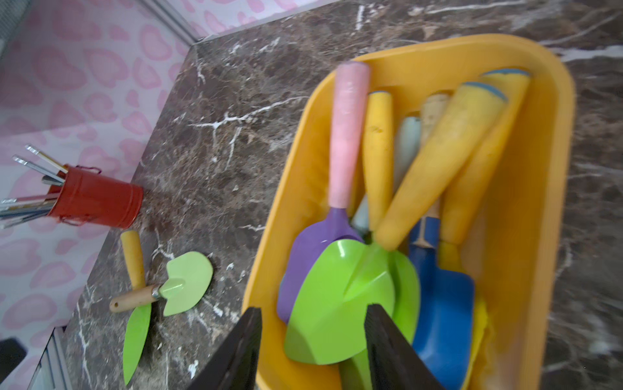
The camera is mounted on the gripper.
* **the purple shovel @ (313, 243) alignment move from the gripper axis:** 0.3 cm to the right, then 3.4 cm down
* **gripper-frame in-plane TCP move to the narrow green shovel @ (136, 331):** 26.1 cm to the left, then 22.8 cm down
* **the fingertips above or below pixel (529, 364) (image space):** above
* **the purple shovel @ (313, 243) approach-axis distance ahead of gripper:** 9.3 cm
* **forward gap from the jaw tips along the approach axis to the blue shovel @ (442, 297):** 3.9 cm
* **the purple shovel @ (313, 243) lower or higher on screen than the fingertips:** higher
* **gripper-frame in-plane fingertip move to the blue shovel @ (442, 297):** 8.7 cm to the right, then 3.2 cm down
